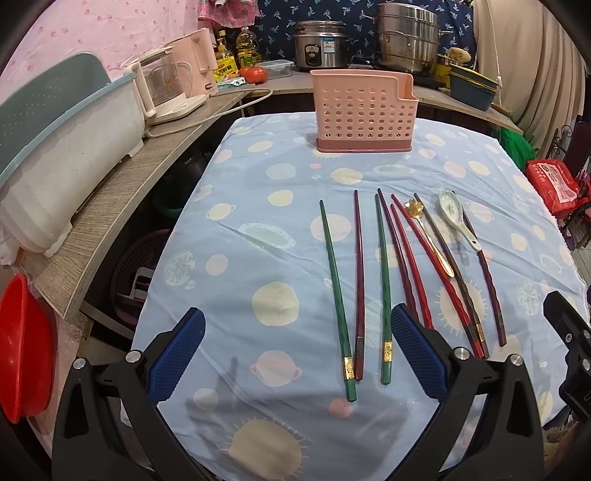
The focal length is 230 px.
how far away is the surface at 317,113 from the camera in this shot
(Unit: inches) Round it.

13

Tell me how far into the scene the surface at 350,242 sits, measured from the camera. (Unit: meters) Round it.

0.25

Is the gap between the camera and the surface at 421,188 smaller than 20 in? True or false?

True

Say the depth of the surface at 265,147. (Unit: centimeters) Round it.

42

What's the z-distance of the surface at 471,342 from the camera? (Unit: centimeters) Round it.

16

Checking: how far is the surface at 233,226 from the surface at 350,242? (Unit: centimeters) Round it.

15

